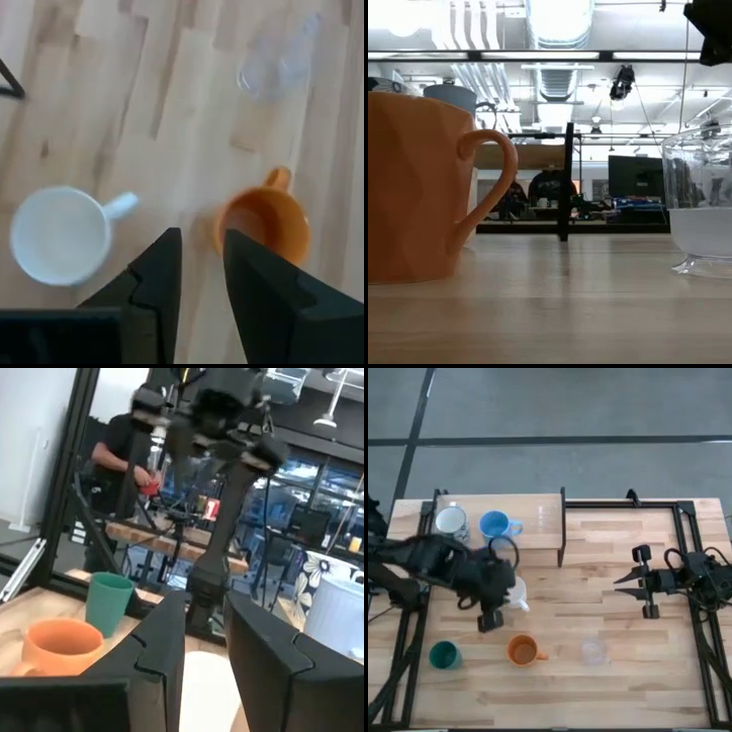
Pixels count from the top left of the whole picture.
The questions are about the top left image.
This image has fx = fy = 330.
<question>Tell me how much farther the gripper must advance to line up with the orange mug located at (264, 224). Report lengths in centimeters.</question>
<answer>24.3 cm</answer>
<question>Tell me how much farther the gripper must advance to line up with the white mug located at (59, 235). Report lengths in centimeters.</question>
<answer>18.2 cm</answer>
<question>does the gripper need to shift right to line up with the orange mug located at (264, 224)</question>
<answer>yes</answer>
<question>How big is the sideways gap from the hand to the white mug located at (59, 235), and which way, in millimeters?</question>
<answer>121 mm left</answer>
